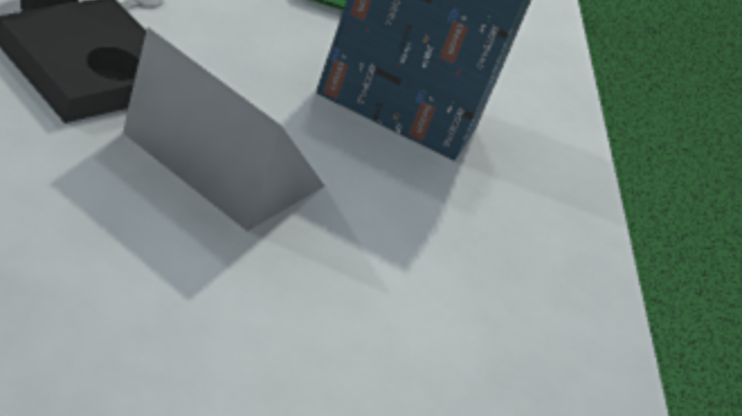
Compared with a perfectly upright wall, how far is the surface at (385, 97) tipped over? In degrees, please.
~0 degrees.
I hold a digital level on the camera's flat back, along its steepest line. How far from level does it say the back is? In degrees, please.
~53 degrees.
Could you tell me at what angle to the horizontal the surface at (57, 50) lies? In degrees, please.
~0 degrees.
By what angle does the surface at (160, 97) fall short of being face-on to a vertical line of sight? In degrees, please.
~90 degrees.
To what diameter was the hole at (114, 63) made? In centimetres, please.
~3.6 cm.
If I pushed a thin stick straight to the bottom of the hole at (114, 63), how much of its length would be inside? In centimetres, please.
~1.8 cm.
